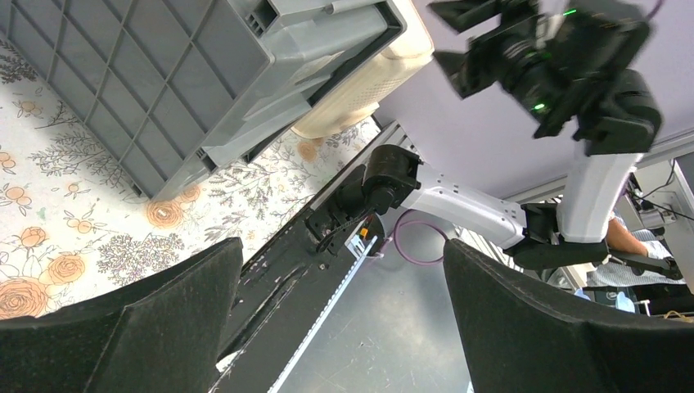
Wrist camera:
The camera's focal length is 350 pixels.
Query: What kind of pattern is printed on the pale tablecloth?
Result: Flowers and leafy sprigs
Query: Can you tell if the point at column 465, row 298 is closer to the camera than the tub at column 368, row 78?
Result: yes
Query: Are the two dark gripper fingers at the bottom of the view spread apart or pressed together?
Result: Spread apart
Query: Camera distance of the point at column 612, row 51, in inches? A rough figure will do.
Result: 12 inches
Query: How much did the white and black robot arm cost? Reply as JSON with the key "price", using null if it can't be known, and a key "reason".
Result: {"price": null, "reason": "The photo doesn't show what the robot arm cost."}
